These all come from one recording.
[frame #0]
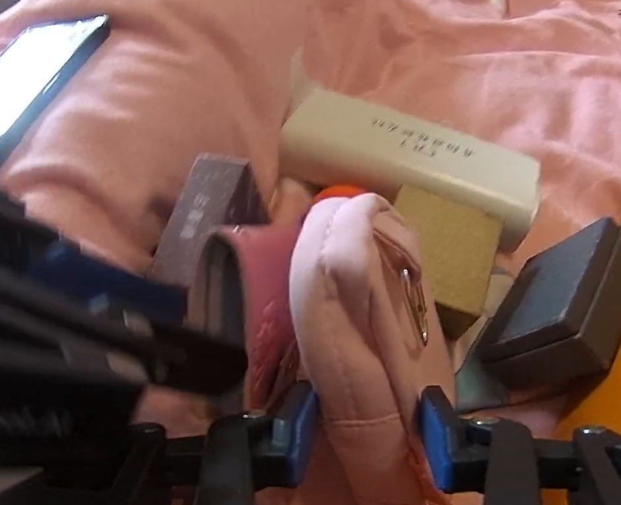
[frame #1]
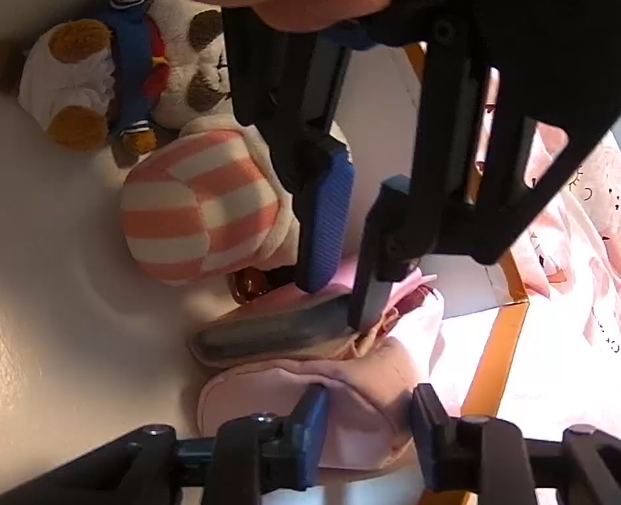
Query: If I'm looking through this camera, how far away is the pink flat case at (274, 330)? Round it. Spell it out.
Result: seven inches
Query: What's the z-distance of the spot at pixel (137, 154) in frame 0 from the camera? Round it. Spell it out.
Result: eight inches
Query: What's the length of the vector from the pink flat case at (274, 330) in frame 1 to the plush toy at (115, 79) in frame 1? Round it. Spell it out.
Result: four inches
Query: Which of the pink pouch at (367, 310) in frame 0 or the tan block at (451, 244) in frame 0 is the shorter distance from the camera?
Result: the pink pouch
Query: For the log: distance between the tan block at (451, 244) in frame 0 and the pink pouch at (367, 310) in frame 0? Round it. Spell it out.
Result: five inches
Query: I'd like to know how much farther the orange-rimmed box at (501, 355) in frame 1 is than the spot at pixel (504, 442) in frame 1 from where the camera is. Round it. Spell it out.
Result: four inches
